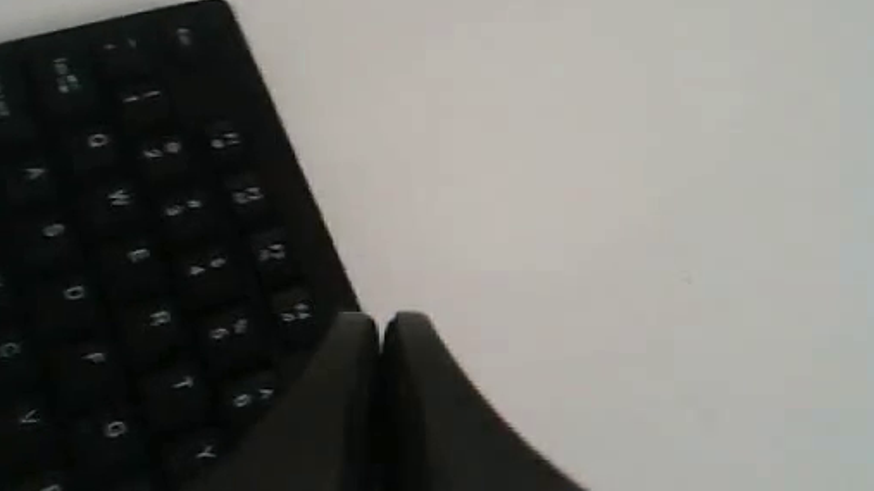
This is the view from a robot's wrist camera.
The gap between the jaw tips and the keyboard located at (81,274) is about 140mm.
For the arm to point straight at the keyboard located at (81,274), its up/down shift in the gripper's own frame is 33mm down.
